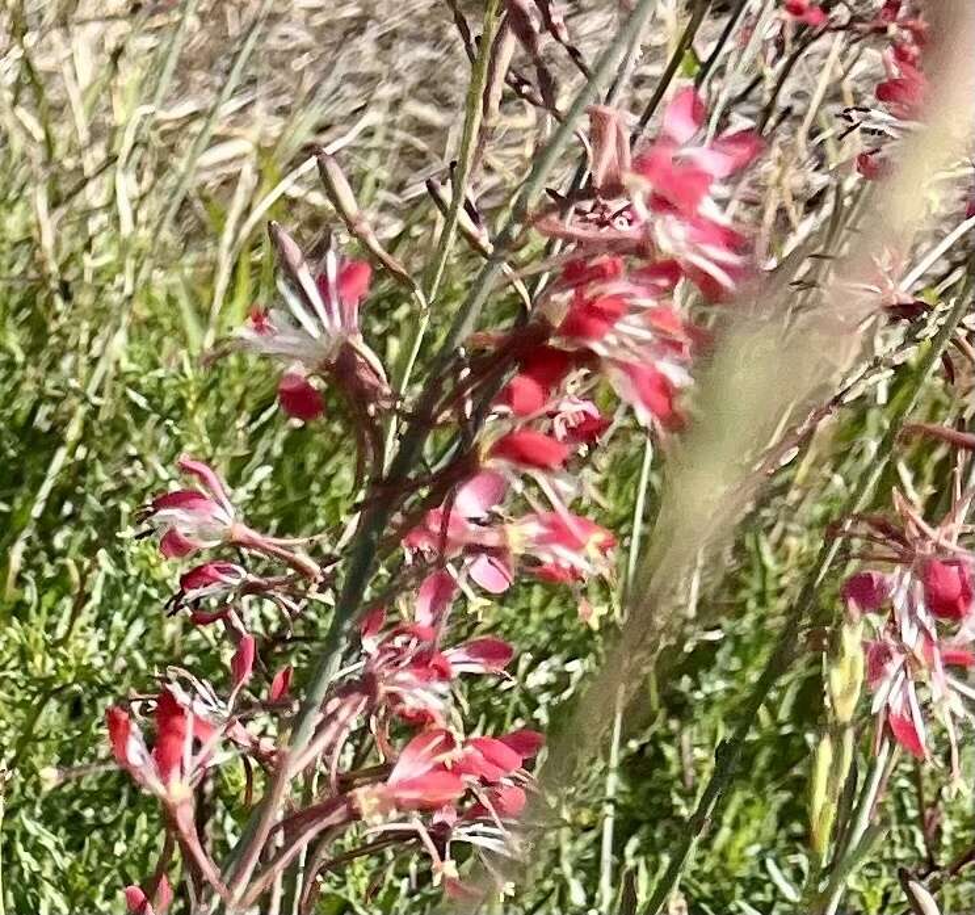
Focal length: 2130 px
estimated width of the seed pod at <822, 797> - 0.3 cm
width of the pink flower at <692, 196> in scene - 1.2 cm
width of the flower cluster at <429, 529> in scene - 4.1 cm
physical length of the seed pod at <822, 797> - 1.4 cm
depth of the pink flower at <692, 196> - 19.1 cm
